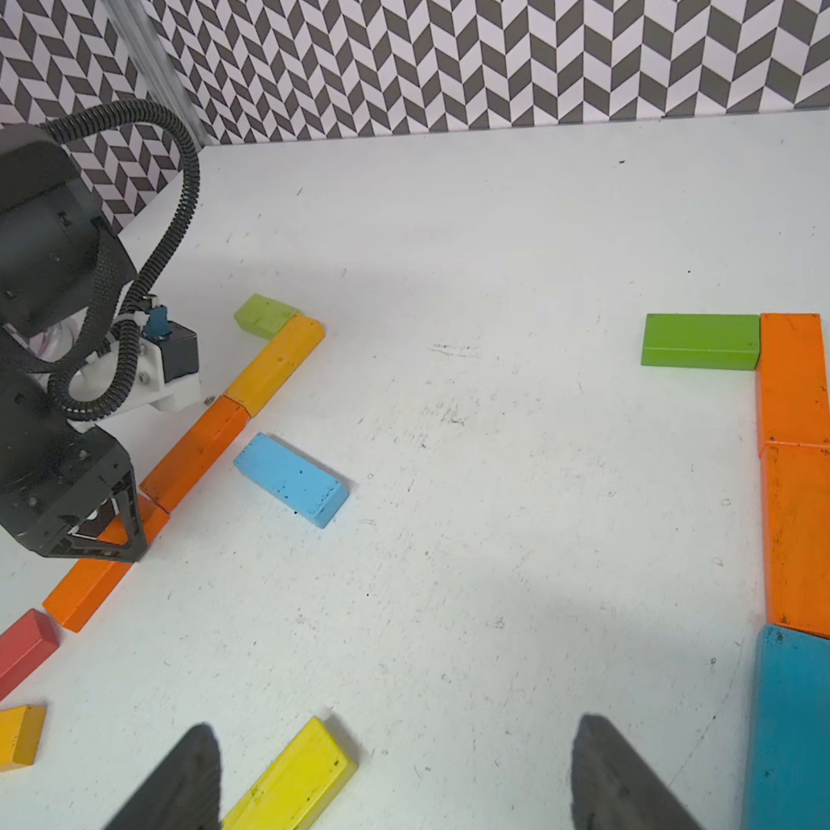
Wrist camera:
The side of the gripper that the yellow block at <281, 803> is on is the left.
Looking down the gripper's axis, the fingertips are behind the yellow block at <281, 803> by 87 millimeters.
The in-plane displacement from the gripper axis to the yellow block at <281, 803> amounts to 40 millimeters to the left and 156 millimeters down.
